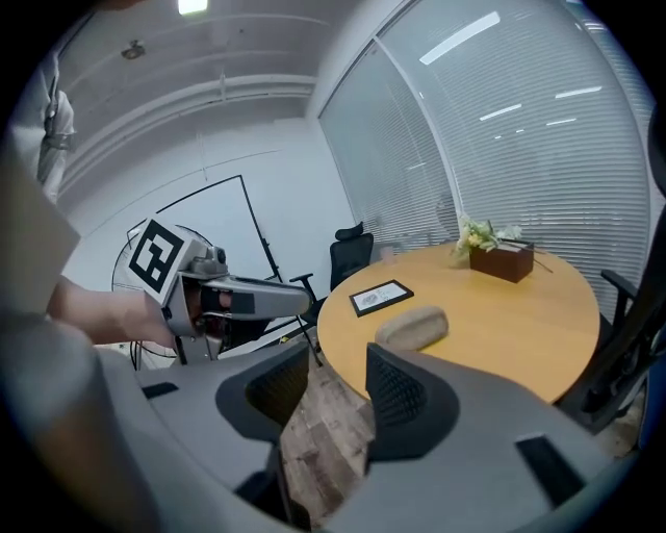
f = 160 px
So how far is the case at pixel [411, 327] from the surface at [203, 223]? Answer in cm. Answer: 143.8 cm
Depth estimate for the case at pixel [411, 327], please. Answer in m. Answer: 0.279 m
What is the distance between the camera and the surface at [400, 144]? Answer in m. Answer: 0.900 m
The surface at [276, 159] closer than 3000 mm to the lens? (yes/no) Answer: Yes
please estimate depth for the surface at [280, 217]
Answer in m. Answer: 1.538 m
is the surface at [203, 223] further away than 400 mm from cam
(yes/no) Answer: Yes
